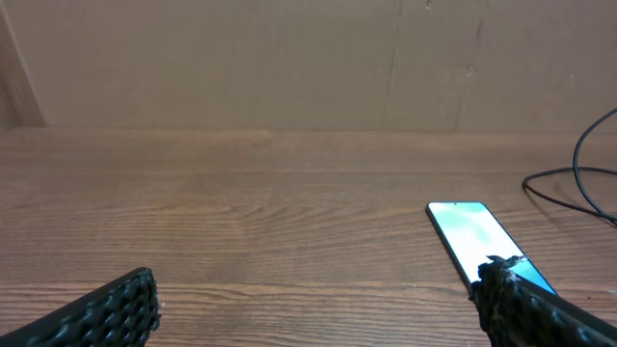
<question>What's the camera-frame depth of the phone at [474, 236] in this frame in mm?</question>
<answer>347 mm</answer>
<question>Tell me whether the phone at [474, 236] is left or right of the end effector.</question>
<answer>right</answer>
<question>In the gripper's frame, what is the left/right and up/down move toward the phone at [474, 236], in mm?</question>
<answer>184 mm right, 143 mm down</answer>
